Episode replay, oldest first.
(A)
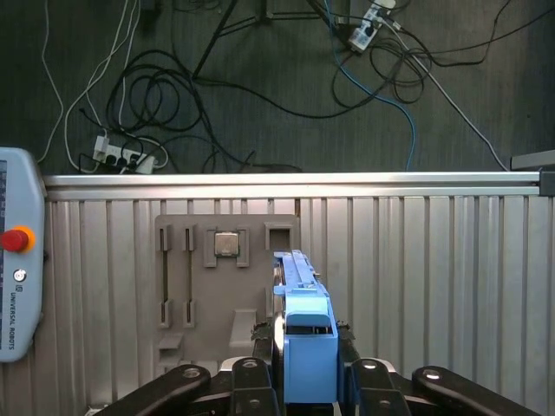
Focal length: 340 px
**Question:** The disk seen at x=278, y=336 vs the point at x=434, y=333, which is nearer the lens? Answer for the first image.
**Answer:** The disk seen at x=278, y=336

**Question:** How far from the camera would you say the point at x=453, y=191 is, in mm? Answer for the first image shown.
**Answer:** 523 mm

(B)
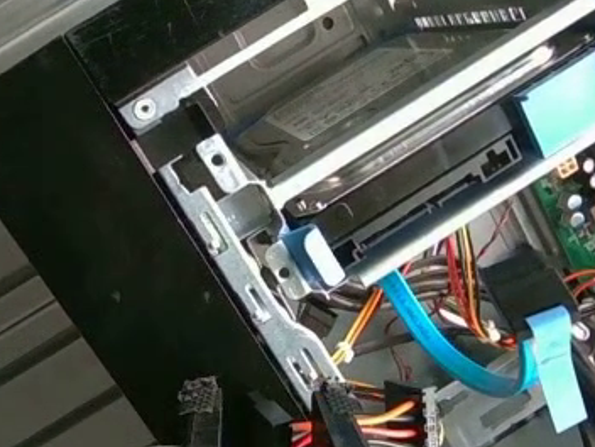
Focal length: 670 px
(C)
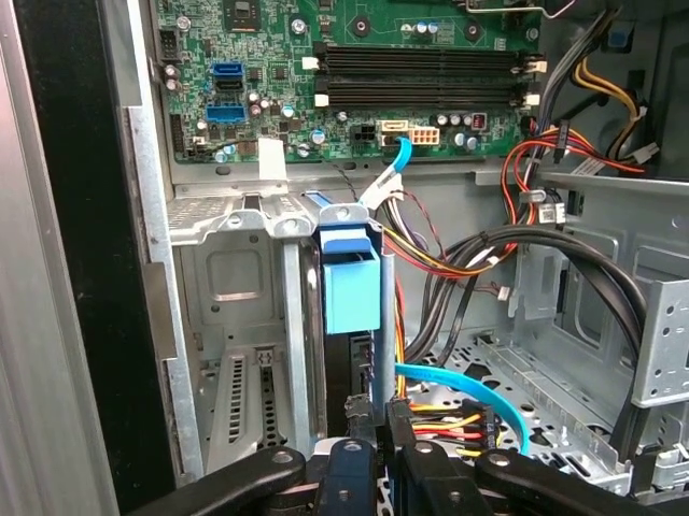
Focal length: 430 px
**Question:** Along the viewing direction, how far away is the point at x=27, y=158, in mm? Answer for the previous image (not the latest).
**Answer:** 147 mm

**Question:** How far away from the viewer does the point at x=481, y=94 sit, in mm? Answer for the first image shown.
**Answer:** 1375 mm

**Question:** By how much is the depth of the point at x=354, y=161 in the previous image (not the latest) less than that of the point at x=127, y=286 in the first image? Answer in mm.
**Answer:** 311 mm

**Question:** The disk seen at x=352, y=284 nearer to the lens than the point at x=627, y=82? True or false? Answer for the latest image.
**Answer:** True

